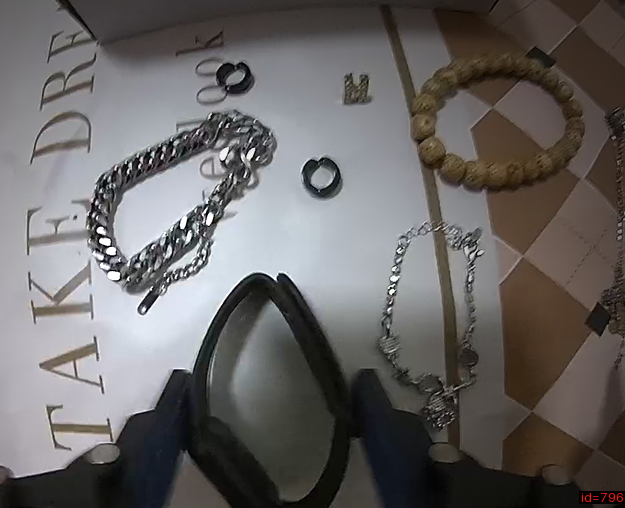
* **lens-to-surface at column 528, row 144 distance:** 141 mm.
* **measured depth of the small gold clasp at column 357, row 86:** 139 mm.
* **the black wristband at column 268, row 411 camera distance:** 123 mm.
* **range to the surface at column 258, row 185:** 132 mm.
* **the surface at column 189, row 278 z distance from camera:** 126 mm.
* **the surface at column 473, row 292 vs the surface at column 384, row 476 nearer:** The surface at column 384, row 476.
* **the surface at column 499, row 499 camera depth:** 63 mm.
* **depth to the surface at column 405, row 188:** 135 mm.
